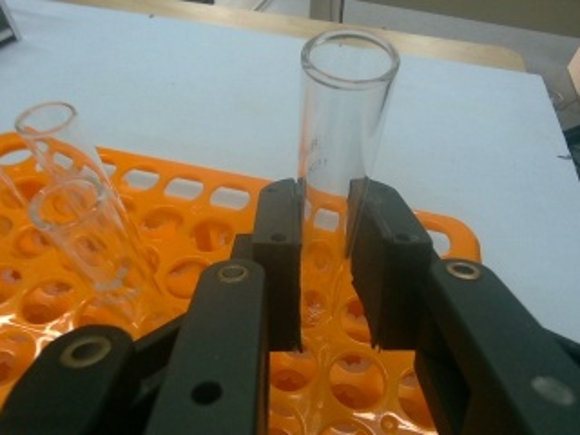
### Distance from the spot at (x=62, y=265) to the spot at (x=376, y=417) (millimeters)? No need to be exact. Format: JSON
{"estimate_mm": 126}

### Now determine: the spot at (x=495, y=20) or the orange rack at (x=185, y=263), which is farther from the camera? Format: JSON
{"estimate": "spot at (x=495, y=20)"}

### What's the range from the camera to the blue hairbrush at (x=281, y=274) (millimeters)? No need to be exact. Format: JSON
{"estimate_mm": null}

